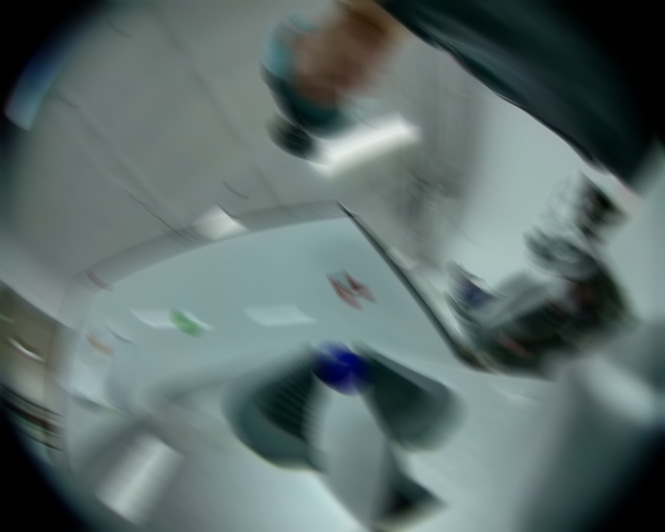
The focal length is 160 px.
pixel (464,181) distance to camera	7 ft
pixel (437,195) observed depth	8 ft
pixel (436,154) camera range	7 ft
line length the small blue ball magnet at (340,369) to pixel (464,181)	12 ft
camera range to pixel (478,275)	10 ft
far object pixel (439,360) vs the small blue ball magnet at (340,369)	Pixel (439,360)
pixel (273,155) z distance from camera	6 ft
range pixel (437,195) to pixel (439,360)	11 ft
